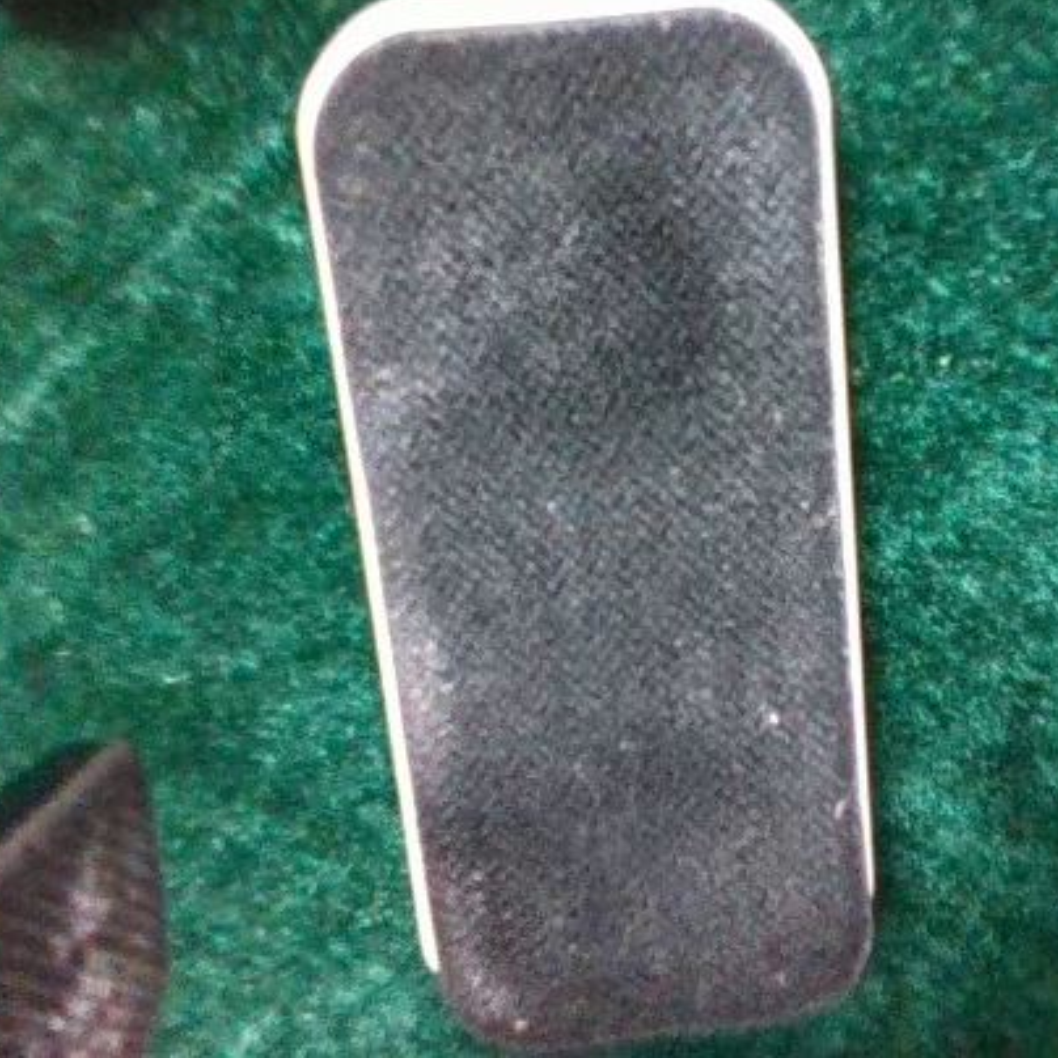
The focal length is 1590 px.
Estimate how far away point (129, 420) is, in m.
0.199
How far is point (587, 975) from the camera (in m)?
0.191
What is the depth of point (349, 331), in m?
0.167
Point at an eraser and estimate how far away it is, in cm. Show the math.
Position in the image: (587, 456)
Edges: (360, 530), (854, 492)
Span in pixels = √((854 − 360)² + (530 − 492)²) = 495 px
True span ≈ 5.5 cm
Depth = focal length × true span ÷ span in pixels = 1590 × 5.5 ÷ 495 = 17.7 cm
